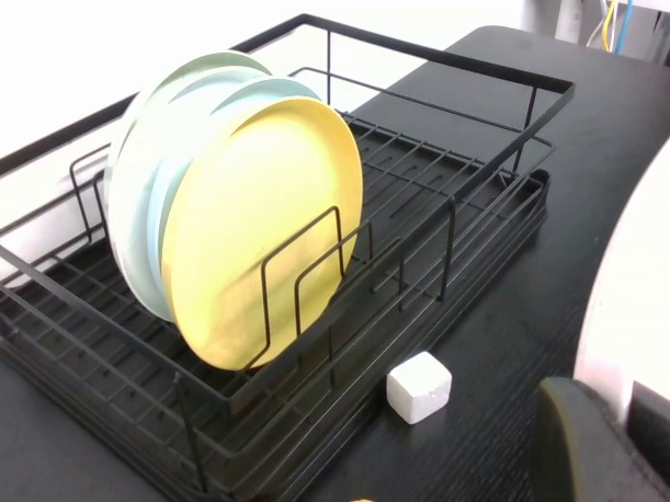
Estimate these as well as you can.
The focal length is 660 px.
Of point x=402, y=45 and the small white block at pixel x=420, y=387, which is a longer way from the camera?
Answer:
point x=402, y=45
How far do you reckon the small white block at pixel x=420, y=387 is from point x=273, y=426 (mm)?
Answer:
108 millimeters
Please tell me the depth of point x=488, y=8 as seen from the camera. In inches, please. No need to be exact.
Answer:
41 inches
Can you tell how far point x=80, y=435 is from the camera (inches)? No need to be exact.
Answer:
19 inches
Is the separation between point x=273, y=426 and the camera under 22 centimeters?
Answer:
no
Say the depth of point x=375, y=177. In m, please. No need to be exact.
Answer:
0.72 meters
